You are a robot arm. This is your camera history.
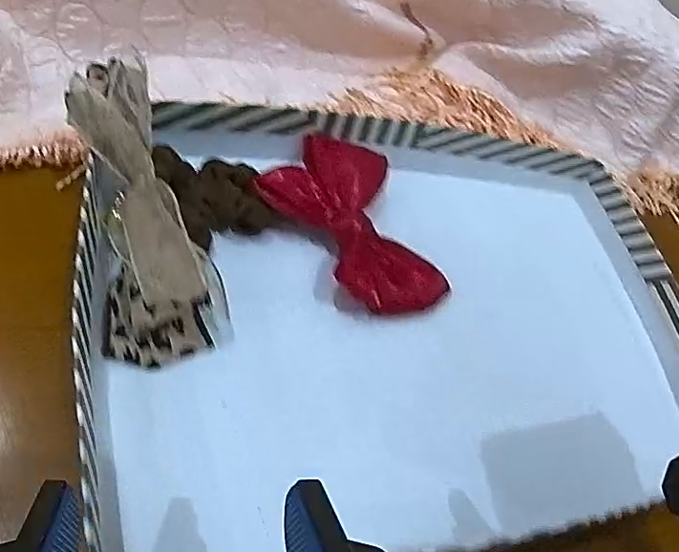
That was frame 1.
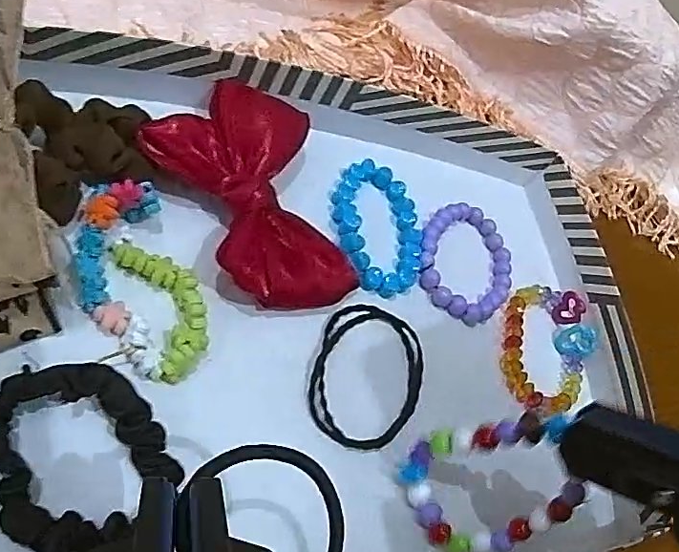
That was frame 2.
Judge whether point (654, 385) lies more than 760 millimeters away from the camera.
no
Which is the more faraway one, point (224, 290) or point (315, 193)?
point (315, 193)
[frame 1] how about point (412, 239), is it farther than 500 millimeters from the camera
no
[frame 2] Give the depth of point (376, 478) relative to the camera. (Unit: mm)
217 millimeters
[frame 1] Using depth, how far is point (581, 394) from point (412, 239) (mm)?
123 millimeters
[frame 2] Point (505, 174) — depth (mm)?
358 millimeters
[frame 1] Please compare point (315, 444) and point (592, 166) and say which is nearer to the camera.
point (315, 444)
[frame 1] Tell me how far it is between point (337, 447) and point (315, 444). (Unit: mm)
9 millimeters
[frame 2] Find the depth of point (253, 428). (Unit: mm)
203 millimeters
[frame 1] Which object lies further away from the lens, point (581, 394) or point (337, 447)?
point (581, 394)
